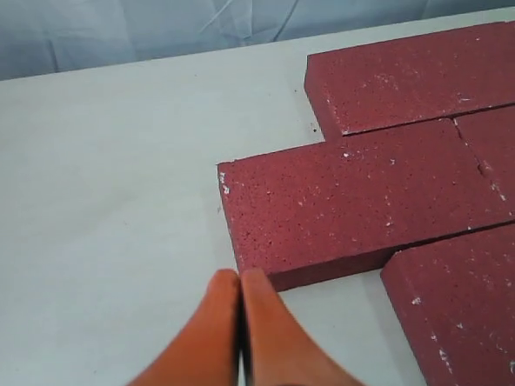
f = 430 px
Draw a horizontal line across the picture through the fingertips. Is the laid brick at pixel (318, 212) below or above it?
above
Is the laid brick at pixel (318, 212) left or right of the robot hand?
right
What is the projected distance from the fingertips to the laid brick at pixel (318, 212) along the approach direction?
24.7 centimetres
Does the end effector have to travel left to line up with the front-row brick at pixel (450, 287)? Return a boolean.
false
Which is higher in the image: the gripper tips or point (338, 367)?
the gripper tips
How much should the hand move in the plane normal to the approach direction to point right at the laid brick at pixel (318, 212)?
right 7.2 centimetres / down 8.1 centimetres
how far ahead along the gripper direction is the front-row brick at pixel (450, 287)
18.9 centimetres
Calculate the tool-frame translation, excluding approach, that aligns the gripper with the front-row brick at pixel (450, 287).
right 16.6 centimetres / down 11.9 centimetres
